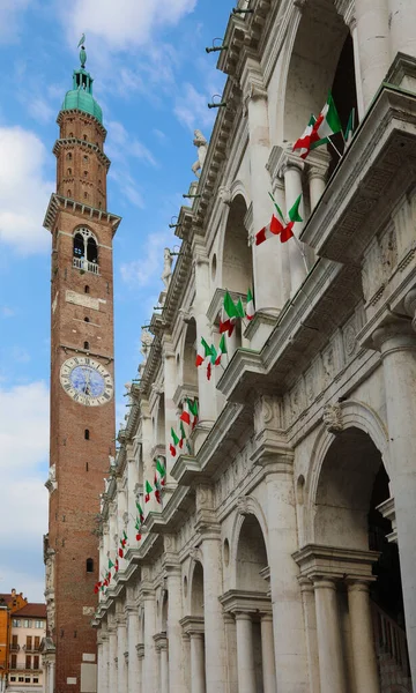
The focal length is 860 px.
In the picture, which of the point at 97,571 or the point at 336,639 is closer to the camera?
the point at 336,639

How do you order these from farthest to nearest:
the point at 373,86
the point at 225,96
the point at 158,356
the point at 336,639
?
the point at 158,356 > the point at 225,96 > the point at 336,639 > the point at 373,86

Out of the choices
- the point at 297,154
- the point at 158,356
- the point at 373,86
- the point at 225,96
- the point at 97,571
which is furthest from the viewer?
the point at 97,571

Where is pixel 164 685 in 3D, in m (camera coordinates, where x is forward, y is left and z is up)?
(31.22, 1.56, -12.25)

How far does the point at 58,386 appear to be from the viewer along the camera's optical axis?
205 ft

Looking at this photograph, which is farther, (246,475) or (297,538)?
(246,475)

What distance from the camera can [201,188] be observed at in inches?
1016

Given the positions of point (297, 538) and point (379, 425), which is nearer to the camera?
point (379, 425)

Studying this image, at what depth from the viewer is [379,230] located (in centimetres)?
1243

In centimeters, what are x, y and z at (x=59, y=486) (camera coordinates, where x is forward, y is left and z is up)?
(6006, 1032, -975)

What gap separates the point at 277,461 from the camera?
1755cm

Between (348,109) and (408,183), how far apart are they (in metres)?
11.4

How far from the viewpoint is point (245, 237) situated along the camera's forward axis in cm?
2461

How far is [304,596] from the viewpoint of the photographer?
16484mm

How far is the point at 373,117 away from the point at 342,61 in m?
10.4

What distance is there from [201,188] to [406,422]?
15636mm

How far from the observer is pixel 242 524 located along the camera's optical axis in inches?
841

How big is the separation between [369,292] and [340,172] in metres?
1.81

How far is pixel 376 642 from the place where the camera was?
1877cm

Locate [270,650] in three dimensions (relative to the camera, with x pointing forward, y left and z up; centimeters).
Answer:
(1967, -143, -693)

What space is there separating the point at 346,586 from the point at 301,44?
36.7 feet

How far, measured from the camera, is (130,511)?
40.8 m

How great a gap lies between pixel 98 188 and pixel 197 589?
51.2 m
